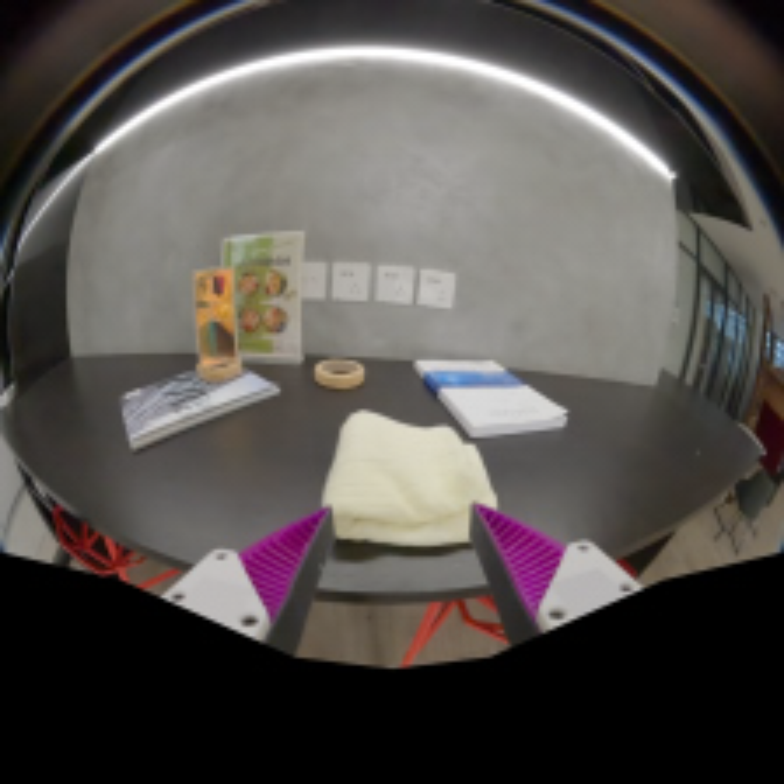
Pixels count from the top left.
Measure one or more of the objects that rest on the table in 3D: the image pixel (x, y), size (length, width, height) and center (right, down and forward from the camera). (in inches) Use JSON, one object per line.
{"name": "cream folded towel", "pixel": [390, 481], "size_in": [7.2, 6.3, 2.2], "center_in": [1.0, 3.7, 13.1]}

